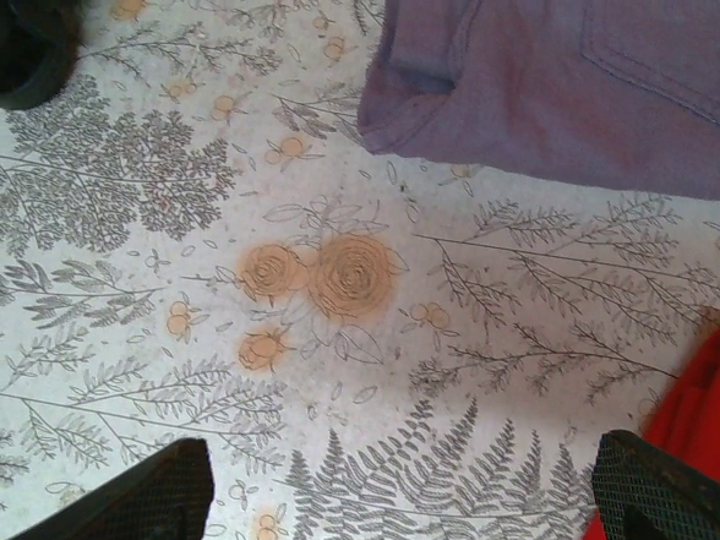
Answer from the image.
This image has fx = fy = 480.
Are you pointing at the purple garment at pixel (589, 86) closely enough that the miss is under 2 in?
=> no
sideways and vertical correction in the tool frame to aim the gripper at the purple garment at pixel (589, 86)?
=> 8.9 cm right, 6.1 cm up
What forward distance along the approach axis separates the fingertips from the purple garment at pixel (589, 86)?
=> 17.1 cm
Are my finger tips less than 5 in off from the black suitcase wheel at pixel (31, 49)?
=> no
